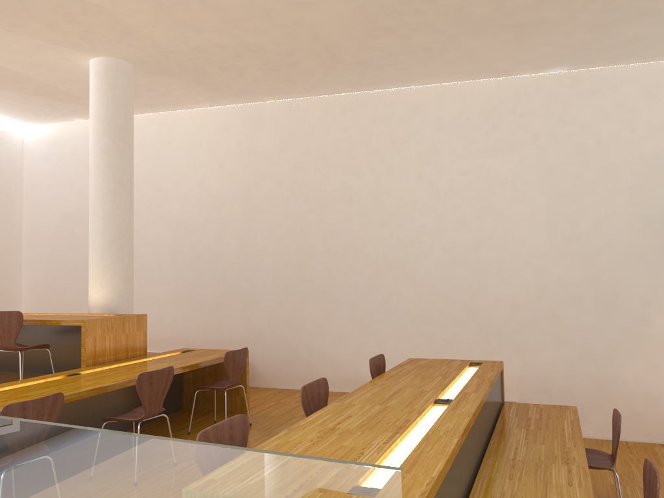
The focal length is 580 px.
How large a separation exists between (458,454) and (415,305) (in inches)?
152

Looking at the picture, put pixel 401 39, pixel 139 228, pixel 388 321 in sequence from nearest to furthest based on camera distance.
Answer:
pixel 401 39
pixel 388 321
pixel 139 228

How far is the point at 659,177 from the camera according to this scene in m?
5.49

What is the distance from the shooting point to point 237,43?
5.43m

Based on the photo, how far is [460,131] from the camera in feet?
20.3

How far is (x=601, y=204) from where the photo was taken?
5.66m

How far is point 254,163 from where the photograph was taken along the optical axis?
7.07 m

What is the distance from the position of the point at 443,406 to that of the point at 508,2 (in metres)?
3.24

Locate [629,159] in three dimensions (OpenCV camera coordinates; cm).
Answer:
(289, -87, 559)

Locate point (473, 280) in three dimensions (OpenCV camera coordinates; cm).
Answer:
(149, 33, 606)

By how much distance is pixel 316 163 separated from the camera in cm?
677

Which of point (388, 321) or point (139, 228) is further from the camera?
point (139, 228)

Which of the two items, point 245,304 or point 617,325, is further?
point 245,304

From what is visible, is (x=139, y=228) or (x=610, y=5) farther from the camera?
(x=139, y=228)

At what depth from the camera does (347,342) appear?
257 inches

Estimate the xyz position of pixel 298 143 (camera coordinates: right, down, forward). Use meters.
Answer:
(-0.40, -1.26, 6.86)

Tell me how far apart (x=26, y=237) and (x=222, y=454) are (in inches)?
308

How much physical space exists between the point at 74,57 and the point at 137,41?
0.82 meters

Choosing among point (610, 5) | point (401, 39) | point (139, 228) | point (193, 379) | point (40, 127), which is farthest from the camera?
point (40, 127)

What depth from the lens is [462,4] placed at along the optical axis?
4598 millimetres

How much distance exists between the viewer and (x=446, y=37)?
204 inches

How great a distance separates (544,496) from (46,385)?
3114 mm

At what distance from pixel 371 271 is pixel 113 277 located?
2.72 metres
